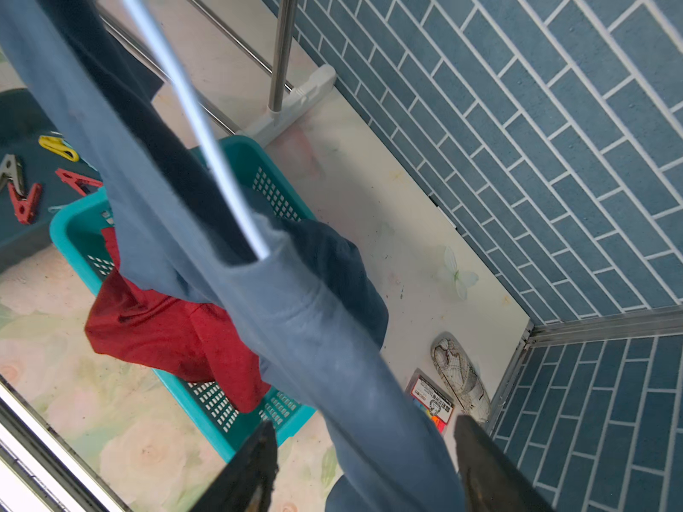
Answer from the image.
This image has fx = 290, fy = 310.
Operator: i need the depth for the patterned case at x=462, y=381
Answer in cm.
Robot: 53.8
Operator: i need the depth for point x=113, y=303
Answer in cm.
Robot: 32.4
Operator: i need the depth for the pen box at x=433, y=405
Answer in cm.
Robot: 52.5
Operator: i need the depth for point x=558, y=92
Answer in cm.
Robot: 42.5
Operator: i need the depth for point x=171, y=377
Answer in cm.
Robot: 33.2
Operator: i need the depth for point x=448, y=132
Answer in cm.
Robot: 58.3
